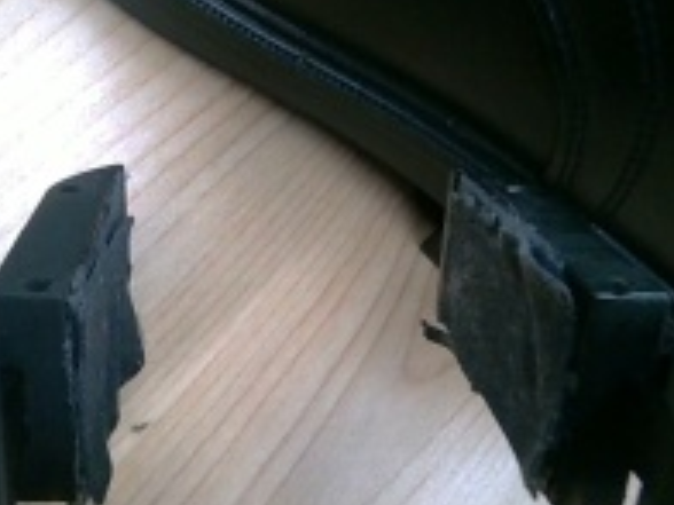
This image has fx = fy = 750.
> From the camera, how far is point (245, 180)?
~5.4 inches.
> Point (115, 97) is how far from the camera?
~5.1 inches.
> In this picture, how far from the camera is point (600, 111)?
~4.4 inches.
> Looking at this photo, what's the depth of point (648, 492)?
~3.2 inches.
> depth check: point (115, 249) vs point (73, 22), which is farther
Point (73, 22).
